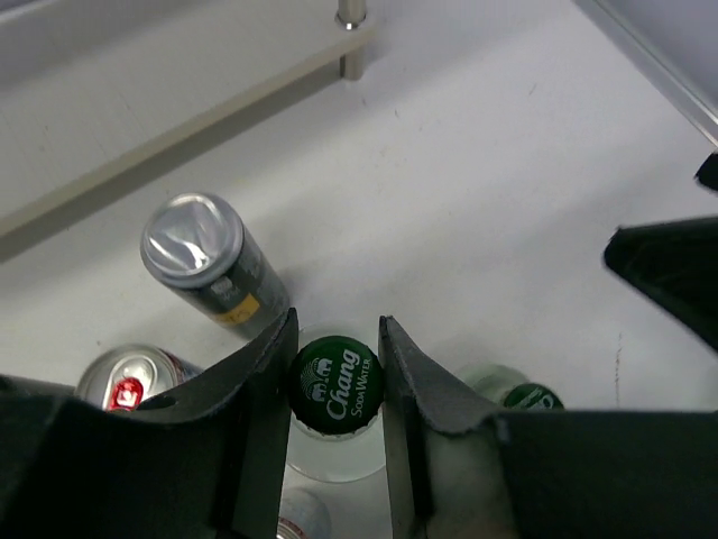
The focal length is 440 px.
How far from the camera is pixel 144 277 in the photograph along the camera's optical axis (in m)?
0.38

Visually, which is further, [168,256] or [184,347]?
[184,347]

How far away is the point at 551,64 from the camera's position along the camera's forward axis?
472 mm

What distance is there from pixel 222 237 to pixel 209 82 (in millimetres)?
209

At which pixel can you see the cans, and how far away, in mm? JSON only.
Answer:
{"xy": [208, 264], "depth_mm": 228}

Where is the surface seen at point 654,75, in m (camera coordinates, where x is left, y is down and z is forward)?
(-0.327, -0.216, 0.477)

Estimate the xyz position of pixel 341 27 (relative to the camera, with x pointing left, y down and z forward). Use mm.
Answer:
(14, -224, 399)

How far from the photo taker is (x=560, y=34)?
48.8 centimetres

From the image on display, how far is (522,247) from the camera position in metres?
0.39

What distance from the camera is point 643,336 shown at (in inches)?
14.41

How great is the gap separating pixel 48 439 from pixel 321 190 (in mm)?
386

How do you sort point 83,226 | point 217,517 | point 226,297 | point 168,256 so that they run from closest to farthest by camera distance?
point 217,517
point 168,256
point 226,297
point 83,226

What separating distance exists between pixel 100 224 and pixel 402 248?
10.76 inches

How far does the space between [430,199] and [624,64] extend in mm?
282

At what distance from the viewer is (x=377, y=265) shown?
0.39 meters

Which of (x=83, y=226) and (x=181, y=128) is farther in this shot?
(x=83, y=226)

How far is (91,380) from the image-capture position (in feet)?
0.71

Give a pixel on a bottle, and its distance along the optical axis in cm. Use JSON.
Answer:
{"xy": [338, 387], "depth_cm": 11.9}

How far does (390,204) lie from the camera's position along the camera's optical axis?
1.332 ft
